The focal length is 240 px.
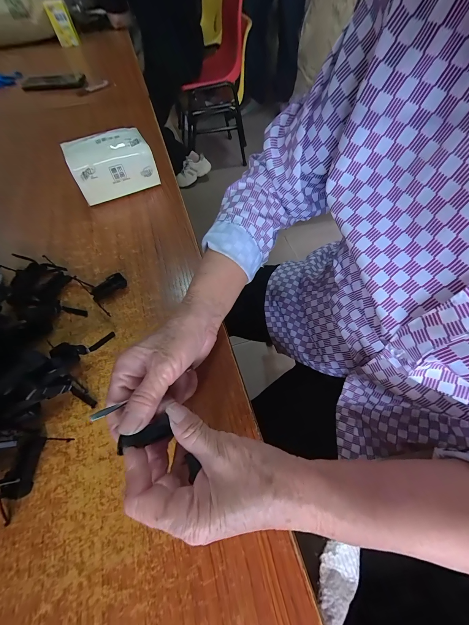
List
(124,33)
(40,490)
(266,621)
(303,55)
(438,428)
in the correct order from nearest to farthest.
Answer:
(266,621) → (40,490) → (438,428) → (124,33) → (303,55)

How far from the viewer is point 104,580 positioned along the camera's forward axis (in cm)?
19.1

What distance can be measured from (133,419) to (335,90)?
31.3 centimetres

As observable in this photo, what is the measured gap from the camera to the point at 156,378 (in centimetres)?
19.3

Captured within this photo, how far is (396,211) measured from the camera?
0.657 ft

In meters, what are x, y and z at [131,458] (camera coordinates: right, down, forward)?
(-0.073, 0.104, 0.170)

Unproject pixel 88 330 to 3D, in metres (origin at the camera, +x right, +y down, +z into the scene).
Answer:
(-0.188, 0.023, 0.306)

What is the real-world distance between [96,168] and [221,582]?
1.740 feet

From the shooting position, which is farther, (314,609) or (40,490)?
(40,490)

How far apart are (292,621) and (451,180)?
336 mm

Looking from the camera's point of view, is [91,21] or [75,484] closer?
[75,484]

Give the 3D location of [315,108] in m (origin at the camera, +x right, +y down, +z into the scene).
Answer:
(0.075, -0.189, 0.223)

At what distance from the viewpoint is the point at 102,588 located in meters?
0.188

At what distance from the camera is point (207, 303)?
0.238m

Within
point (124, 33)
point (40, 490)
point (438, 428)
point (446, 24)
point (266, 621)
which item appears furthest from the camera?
point (124, 33)

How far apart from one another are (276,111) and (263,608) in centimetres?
243.0

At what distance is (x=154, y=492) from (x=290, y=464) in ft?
0.301

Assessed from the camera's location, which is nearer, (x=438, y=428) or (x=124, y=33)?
(x=438, y=428)

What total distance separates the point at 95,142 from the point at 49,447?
1.440 feet

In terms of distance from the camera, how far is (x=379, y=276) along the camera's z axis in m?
0.207

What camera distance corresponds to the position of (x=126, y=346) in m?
0.295

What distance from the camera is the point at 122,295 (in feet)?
1.092

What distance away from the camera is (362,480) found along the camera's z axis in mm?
172
